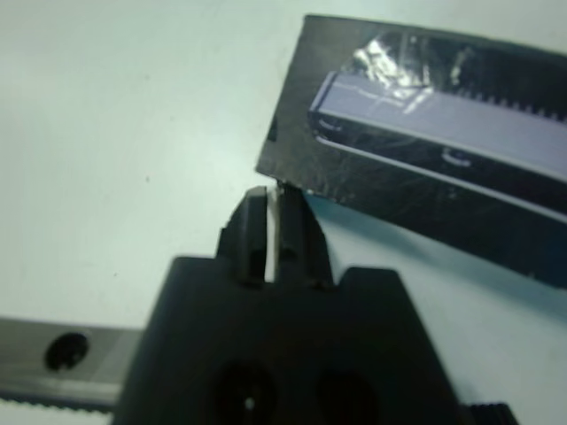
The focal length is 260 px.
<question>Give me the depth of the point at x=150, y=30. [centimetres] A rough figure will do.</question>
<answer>14 cm</answer>
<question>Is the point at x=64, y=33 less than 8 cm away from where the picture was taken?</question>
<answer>no</answer>
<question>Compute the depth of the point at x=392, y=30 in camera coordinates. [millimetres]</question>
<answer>74 mm</answer>
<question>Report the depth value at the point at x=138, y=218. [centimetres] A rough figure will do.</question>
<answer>15 cm</answer>
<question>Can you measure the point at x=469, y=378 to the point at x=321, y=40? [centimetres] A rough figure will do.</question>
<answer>13 cm</answer>
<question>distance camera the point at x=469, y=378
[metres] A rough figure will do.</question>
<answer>0.09 m</answer>
